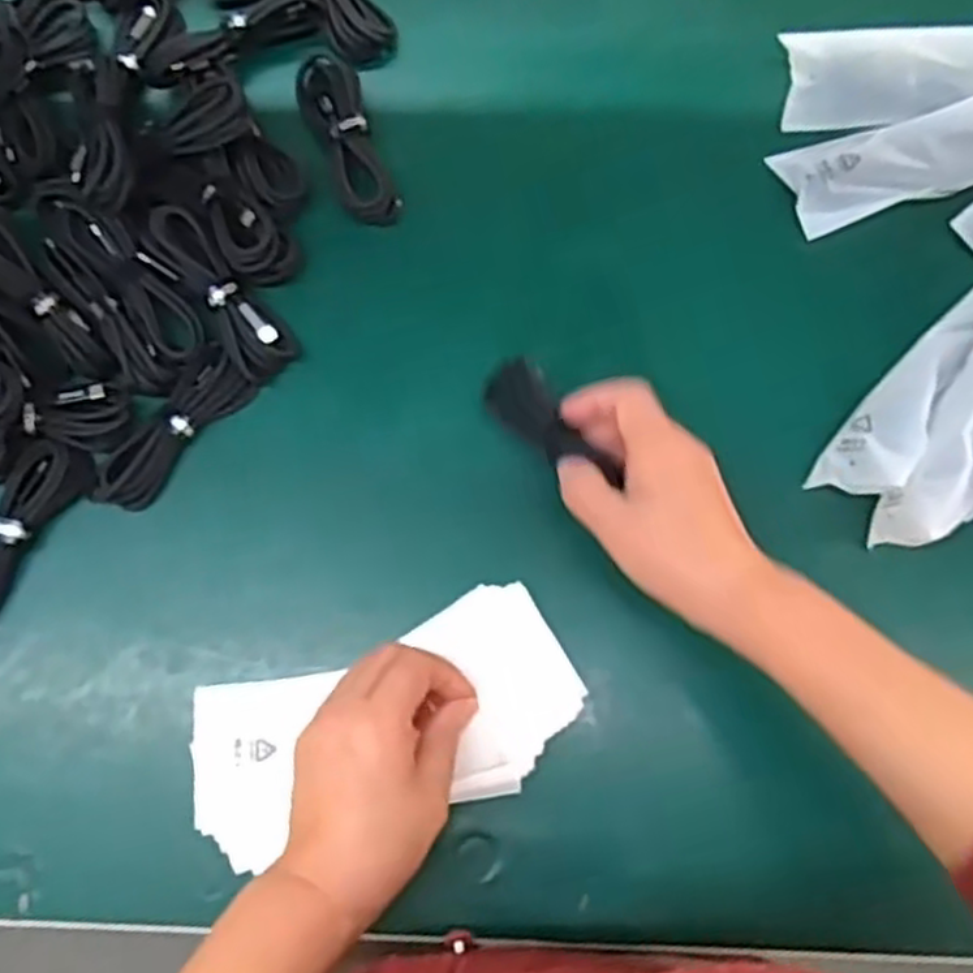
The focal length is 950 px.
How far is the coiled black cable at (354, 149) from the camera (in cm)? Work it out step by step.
Endpoints: (316, 53), (375, 226)
Real size ~ 10.9 cm
Size in pixels = sqrt((375 - 316)**2 + (226 - 53)**2) = 183 px
Distance = focal length * real size / size in pixels = 950 * 10.9 / 183 = 56.6 cm
